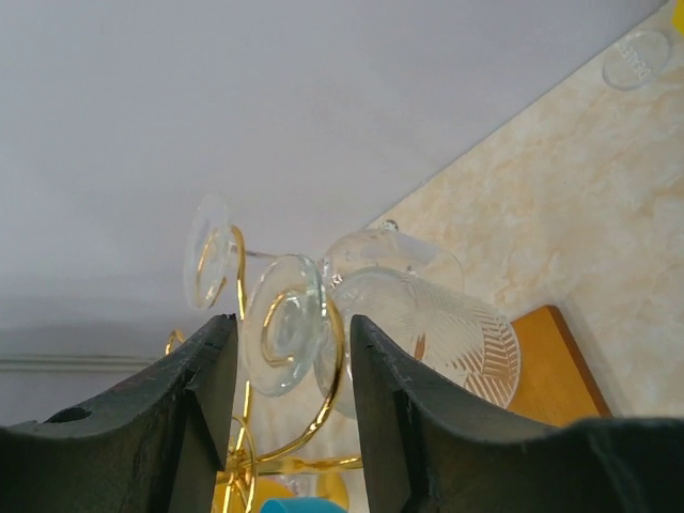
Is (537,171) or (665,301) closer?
(665,301)

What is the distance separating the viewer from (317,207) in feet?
2.05

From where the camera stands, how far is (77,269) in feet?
2.19

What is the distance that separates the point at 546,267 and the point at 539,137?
13.5 cm

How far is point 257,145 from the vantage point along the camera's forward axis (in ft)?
1.62

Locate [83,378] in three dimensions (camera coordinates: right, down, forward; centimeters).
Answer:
(-59.9, 28.4, 101.8)

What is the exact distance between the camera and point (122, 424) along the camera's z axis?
63 millimetres

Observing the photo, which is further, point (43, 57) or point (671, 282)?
point (671, 282)

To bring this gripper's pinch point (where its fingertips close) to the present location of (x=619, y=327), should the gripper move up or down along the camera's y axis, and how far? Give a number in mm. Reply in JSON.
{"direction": "down", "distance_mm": 38}

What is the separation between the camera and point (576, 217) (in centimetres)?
44.6

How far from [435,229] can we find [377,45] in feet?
0.80

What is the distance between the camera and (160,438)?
0.06 m

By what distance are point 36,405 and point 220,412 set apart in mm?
1084

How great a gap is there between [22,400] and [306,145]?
0.88 m

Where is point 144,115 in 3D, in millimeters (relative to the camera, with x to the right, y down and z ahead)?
(-189, -135, 427)

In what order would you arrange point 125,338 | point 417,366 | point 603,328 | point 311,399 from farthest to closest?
point 125,338 → point 311,399 → point 603,328 → point 417,366

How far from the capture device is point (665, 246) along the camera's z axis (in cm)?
38.7

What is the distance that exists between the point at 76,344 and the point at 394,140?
0.82m

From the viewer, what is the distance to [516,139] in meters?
0.51

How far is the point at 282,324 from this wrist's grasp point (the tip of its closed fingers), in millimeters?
36

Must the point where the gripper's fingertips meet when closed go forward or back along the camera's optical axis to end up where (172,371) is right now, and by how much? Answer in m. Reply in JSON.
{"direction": "back", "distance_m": 0.056}

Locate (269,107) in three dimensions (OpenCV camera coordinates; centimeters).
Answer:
(-7.1, -14.5, 44.6)

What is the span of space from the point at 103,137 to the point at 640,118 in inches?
19.46

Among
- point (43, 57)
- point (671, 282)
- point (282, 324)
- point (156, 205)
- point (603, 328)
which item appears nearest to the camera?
point (282, 324)

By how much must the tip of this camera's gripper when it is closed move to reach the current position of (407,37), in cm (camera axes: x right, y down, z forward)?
(7.2, -20.9, 25.5)

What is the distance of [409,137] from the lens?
1.715 feet

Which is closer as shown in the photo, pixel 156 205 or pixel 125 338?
pixel 156 205
